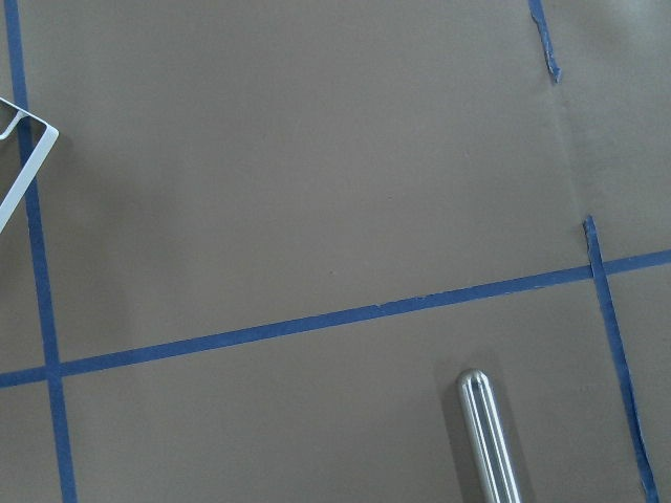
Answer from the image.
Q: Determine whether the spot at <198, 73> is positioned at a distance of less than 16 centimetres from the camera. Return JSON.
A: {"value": false}
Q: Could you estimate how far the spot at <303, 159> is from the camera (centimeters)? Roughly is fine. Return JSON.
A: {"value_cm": 37}
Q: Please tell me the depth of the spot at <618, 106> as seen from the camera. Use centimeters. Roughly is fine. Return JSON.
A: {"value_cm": 38}
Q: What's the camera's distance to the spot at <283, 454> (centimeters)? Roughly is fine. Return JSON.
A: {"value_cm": 34}
